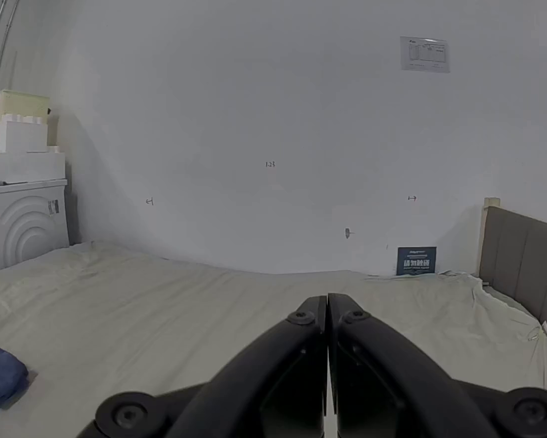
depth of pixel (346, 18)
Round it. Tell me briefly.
Estimated at 100 cm.

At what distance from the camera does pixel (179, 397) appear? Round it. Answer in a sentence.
The camera is 7 cm from pixel (179, 397).

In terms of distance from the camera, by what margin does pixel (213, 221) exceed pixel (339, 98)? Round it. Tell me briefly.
Around 24 cm, I think.

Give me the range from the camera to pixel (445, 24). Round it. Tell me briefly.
Depth: 89 cm.

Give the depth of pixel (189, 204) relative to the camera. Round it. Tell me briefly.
134 cm or so.

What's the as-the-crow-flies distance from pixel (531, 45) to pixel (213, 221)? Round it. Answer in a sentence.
They're about 180 cm apart.

